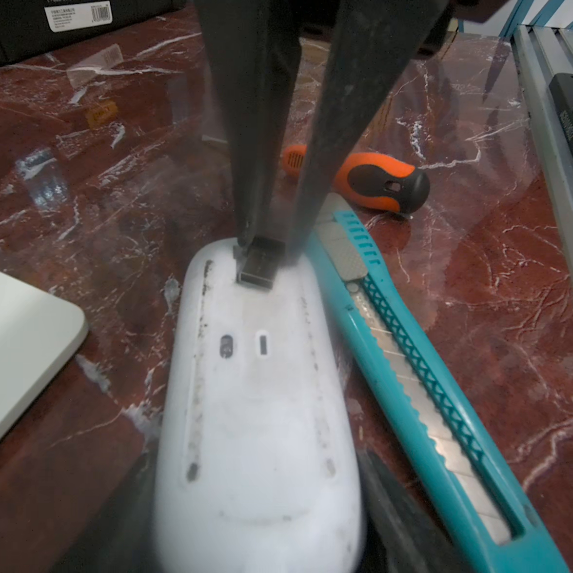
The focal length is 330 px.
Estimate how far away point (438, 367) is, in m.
0.114
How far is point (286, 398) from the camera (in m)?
0.090
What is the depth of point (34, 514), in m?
0.096
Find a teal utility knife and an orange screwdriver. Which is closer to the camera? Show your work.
Teal utility knife: pixel (499, 533), depth ~ 8.8 cm
Orange screwdriver: pixel (382, 184), depth ~ 17.3 cm
Depths: 8.8 < 17.3
Closer to the camera: teal utility knife
